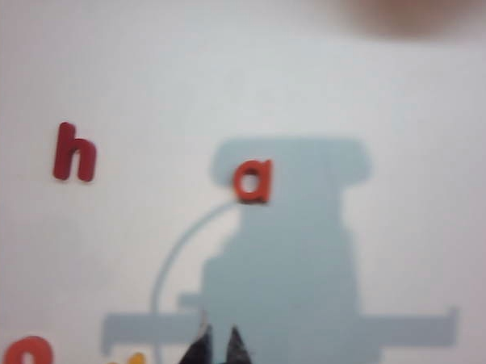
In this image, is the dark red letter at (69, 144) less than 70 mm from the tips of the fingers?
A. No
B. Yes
A
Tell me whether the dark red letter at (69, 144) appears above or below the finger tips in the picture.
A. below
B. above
B
